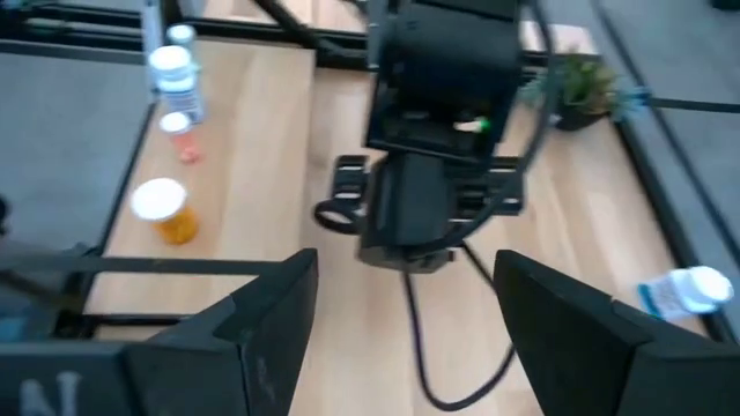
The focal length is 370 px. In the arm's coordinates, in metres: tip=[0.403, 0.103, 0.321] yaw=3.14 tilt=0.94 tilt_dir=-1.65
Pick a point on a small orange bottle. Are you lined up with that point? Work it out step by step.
Small orange bottle: at (160, 207)
Where the gripper would land, going straight down: (350, 392)
Offset right in the image ≈ -0.186 m
Offset up in the image ≈ 0.138 m
Image right, in the arm's axes = (cos(yaw), sin(yaw)) = (cos(3.14), sin(3.14)) = (-1.000, 0.002)
Image up, in the arm's axes = (-sin(yaw), cos(yaw)) = (-0.002, -1.000)
Move = offset right × image right + offset up × image up = -0.186 × (-1.000, 0.002) + 0.138 × (-0.002, -1.000) = (0.186, -0.138) m
Target = tip + move = (0.403, 0.103) + (0.186, -0.138) = (0.589, -0.035) m
Length of the move = √(0.186² + (-0.138)²) = 0.232 m
Lined up (within 0.02 m)? 0.232 ≥ 0.02, so no
